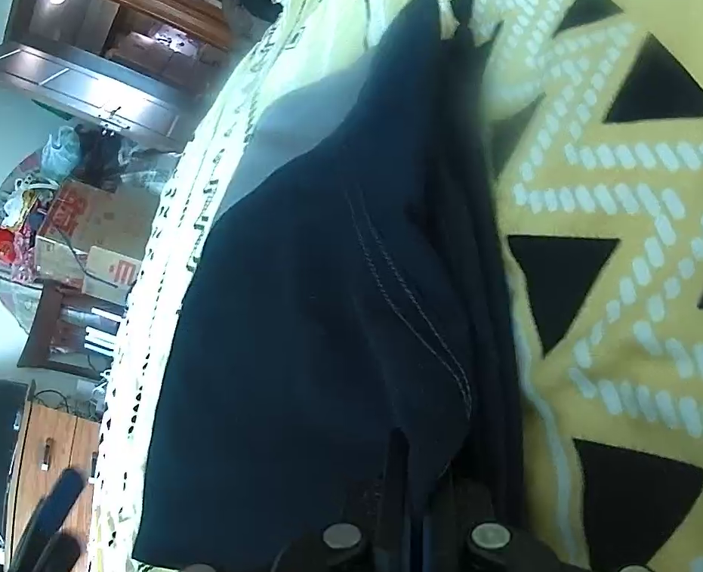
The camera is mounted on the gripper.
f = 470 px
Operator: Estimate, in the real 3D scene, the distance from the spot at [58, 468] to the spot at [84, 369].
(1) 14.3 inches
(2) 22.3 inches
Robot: 2
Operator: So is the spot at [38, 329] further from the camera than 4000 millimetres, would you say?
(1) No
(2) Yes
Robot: 1
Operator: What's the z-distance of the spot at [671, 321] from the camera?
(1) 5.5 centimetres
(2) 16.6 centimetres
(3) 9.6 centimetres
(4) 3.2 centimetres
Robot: 3
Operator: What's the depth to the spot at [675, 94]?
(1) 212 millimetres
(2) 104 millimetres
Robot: 2
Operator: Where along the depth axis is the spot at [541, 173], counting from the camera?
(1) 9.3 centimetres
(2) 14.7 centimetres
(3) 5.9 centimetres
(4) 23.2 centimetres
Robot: 2
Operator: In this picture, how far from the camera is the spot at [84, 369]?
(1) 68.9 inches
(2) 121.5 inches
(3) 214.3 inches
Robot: 1
